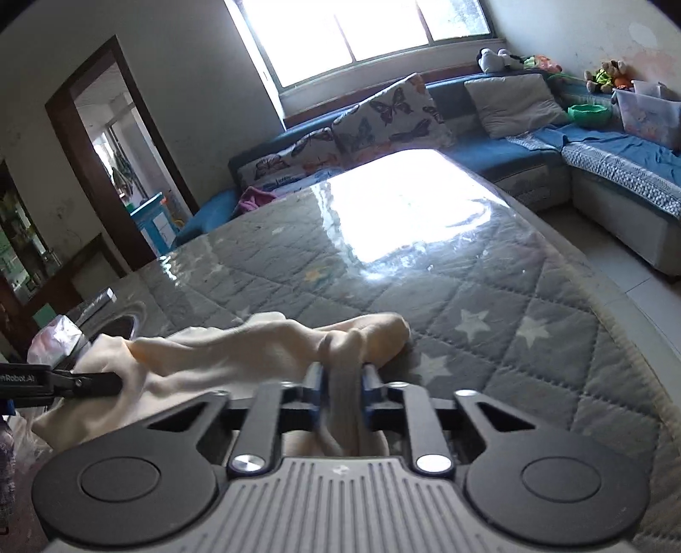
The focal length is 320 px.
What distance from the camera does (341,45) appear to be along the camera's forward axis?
203.2 cm

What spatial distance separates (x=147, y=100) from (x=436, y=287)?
2316mm

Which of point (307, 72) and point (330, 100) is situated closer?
point (330, 100)

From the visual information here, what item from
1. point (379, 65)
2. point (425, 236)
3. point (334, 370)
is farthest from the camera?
point (379, 65)

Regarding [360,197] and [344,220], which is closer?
[344,220]

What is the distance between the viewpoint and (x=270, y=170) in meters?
1.69

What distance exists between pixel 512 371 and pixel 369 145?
5.674ft

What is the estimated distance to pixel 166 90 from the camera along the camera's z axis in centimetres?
152.9

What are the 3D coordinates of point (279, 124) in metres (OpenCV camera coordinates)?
(-0.392, -1.097, 1.784)

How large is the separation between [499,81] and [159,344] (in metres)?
2.12

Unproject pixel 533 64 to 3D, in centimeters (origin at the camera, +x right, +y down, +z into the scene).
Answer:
(134.6, -162.1, 144.1)

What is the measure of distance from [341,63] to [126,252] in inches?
94.45

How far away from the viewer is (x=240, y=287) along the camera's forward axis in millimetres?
336

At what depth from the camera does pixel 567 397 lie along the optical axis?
0.12 m

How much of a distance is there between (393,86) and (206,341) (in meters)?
1.82

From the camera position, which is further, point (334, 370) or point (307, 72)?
point (307, 72)

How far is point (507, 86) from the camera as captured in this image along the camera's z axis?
141.8cm

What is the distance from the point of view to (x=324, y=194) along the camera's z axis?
0.49m

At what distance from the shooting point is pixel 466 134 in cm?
165.8

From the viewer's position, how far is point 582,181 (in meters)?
1.07

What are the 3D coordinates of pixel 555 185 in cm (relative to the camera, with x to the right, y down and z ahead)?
(102.8, -53.3, 119.7)

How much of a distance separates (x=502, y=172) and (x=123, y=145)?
4.34 metres

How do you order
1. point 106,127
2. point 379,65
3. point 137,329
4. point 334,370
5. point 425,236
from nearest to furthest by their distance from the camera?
1. point 334,370
2. point 425,236
3. point 137,329
4. point 379,65
5. point 106,127
